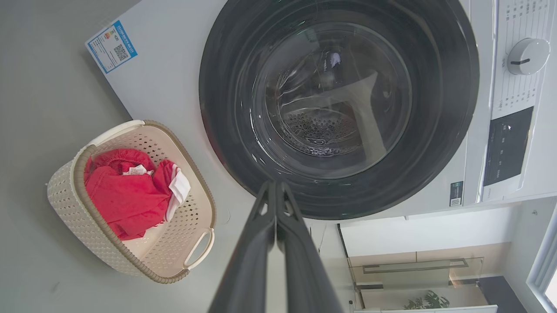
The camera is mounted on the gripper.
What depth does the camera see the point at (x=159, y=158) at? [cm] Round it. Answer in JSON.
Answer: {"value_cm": 39}
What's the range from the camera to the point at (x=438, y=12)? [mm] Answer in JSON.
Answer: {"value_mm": 243}
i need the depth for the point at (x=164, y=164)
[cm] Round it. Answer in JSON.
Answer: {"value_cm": 39}
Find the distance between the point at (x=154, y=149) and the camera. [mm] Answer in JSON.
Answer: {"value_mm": 376}
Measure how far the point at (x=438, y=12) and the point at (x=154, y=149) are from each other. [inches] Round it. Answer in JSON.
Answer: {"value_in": 18}
